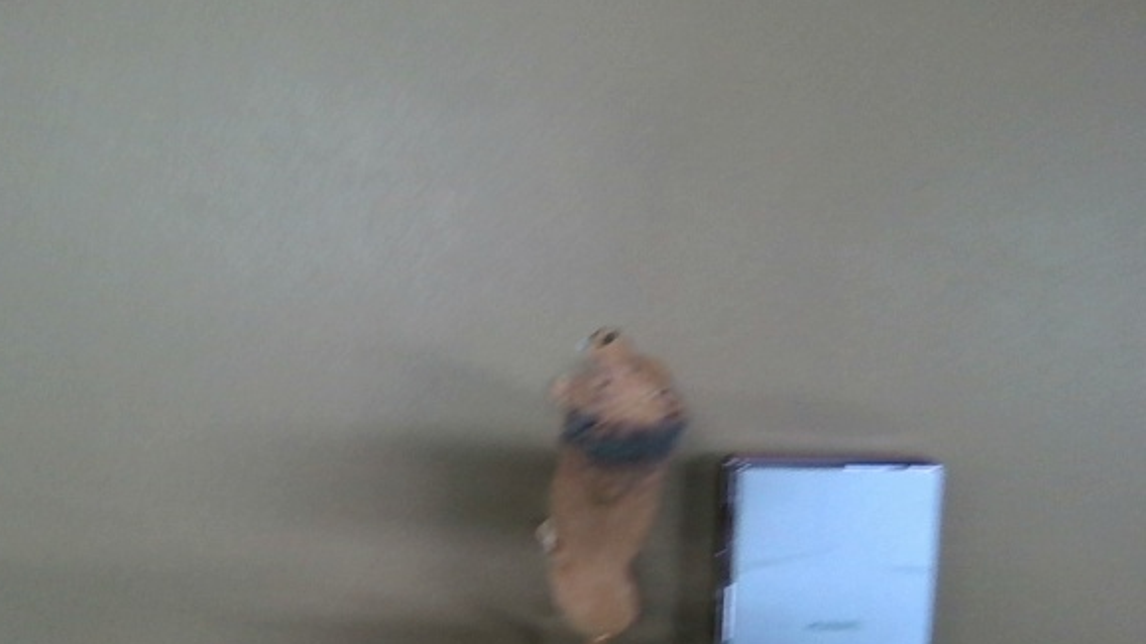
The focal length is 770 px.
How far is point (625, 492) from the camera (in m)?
0.213
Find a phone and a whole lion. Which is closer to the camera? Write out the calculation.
Phone: at (829, 581), depth ≈ 26.5 cm
Whole lion: at (609, 500), depth ≈ 21.4 cm
Depths: 21.4 < 26.5
Answer: whole lion
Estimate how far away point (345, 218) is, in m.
0.257
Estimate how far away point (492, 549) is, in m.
0.272
